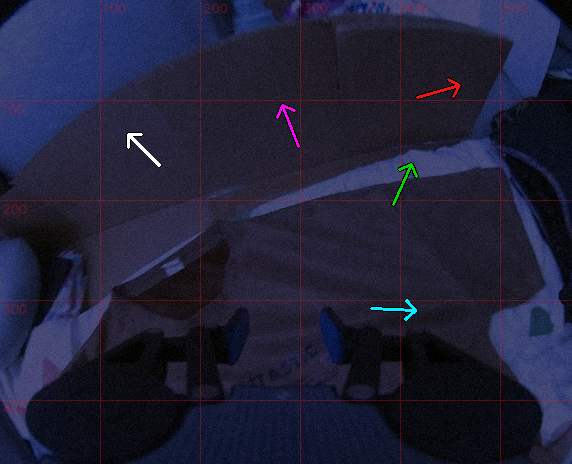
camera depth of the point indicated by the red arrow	25 centimeters
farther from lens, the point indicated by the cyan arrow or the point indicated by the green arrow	the point indicated by the green arrow
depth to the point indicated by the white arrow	31 centimeters
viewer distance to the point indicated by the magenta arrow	31 centimeters
